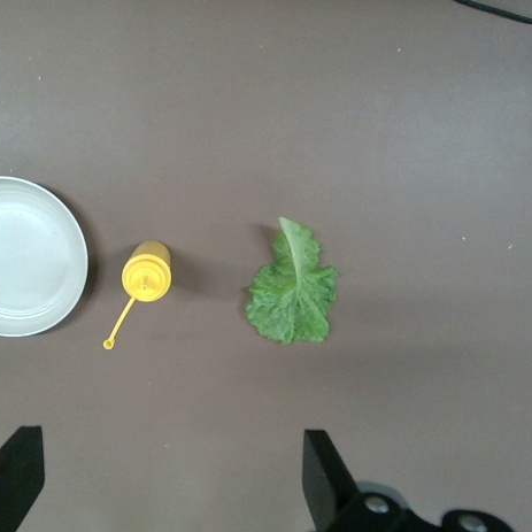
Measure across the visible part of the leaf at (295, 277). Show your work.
Physical span ~ 15.1 cm
Opposite edges: (283, 341), (305, 227)
Span in the image = sqrt((305 - 283)**2 + (341 - 227)**2) = 116 px
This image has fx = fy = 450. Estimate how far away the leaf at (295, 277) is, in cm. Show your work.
Distance from the camera = focal length * physical span / span in the image = 450 * 15.1 / 116 = 58.6 cm
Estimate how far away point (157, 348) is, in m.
0.59
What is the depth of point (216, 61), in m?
0.53
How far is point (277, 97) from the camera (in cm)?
53.9
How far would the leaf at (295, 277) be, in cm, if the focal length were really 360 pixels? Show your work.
Distance from the camera = focal length * physical span / span in the image = 360 * 15.1 / 116 = 46.9 cm
